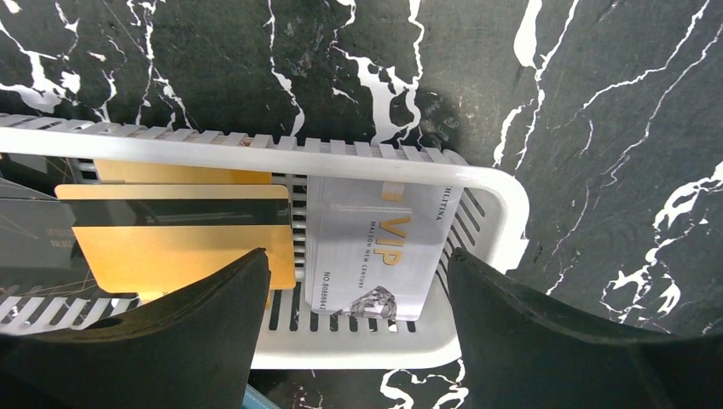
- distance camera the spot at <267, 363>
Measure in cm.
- 16.5 cm or so.
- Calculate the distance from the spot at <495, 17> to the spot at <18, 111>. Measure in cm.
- Roughly 18.2 cm in a straight line.
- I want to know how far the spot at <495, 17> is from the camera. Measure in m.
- Estimated at 0.132 m.
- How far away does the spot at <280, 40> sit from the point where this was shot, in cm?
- Somewhere near 13.2 cm.
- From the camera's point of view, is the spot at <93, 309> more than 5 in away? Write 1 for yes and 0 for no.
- 1
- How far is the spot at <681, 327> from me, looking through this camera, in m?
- That's 0.241 m.
